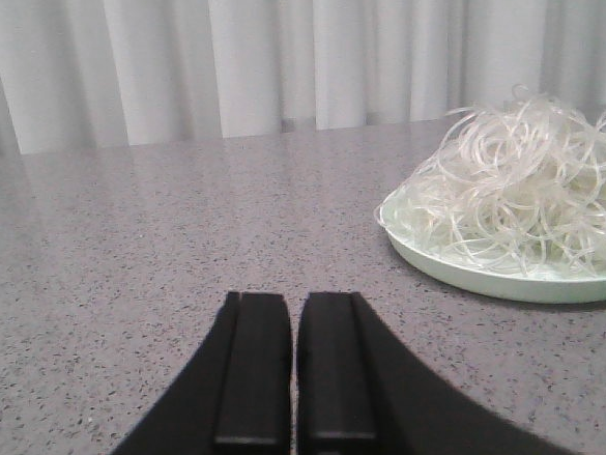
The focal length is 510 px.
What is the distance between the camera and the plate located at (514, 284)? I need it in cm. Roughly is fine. Maybe 27 cm.
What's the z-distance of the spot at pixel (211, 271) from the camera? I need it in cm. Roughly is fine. Somewhere near 34 cm.
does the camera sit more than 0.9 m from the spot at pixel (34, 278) No.
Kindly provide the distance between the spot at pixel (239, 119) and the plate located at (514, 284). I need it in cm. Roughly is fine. Straight line: 50 cm.
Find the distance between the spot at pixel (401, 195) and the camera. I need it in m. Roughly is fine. Maybe 0.39 m.
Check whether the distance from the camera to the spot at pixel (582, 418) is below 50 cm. Yes.
